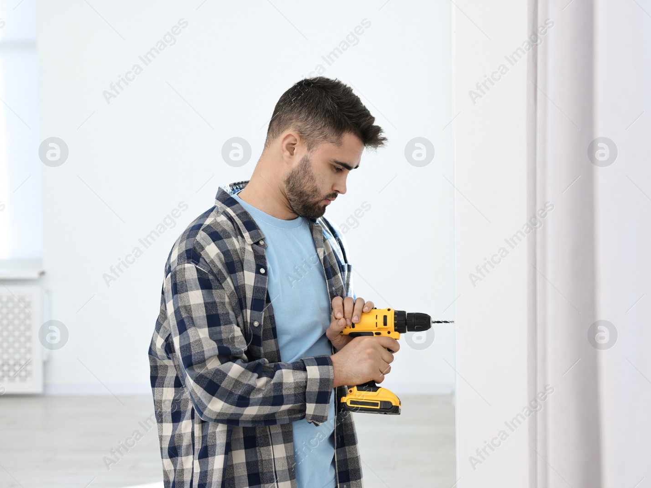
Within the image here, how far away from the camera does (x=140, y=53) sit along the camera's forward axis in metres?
3.78

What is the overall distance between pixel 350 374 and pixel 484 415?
0.88 ft

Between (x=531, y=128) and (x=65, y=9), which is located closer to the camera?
(x=531, y=128)

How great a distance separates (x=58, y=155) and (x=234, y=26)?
151 cm

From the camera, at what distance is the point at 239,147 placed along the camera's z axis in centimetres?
377

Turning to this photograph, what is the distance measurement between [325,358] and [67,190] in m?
3.41

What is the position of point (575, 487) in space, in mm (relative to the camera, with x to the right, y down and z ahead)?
(408, 397, 896)

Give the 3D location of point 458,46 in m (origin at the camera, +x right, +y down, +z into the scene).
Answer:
(0.25, -0.37, 1.04)

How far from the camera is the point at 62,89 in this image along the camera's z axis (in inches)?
150

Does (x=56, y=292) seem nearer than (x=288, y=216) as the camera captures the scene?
No

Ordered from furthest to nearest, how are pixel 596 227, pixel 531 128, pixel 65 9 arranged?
pixel 65 9 > pixel 531 128 > pixel 596 227

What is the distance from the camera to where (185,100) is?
377cm

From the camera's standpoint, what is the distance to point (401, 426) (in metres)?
3.24

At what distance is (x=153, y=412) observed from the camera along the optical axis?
346cm

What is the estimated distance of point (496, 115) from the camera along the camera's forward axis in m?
1.01

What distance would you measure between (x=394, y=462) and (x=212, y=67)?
274cm

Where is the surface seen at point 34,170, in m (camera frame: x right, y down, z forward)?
(-2.11, -0.53, 4.01)

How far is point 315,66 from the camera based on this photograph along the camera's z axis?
3.71 m

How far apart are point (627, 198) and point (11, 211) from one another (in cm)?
422

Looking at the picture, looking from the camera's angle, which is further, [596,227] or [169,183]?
[169,183]

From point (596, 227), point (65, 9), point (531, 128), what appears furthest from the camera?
point (65, 9)

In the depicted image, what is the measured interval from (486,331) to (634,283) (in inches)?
11.4

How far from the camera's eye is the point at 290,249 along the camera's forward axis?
1.12m
